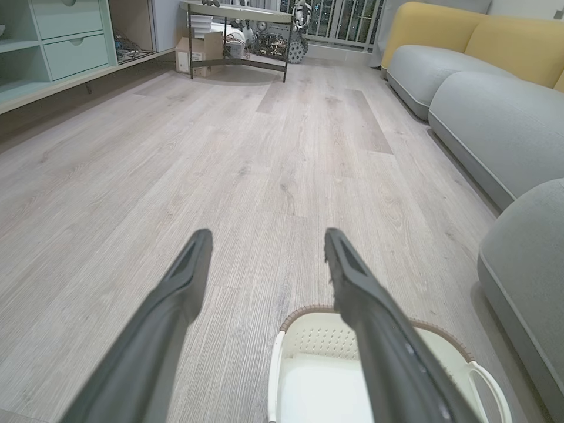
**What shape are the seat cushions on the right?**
They are plump blocks with softly rounded edges.

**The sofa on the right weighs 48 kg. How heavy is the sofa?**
48 kg

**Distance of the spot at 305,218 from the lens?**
About 36 inches.

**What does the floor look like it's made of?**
Wood or wood-look planks

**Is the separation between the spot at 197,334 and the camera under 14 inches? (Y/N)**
N.

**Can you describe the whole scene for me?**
This is a living room seen from low down, with two dark gripper fingers reaching in over a pale basket. A grey and yellow sofa runs along the right, and a pale green cabinet with drawers stands on the left. At the far end, a metal-legged table has boxes and other clutter around it near a window or balcony railing.

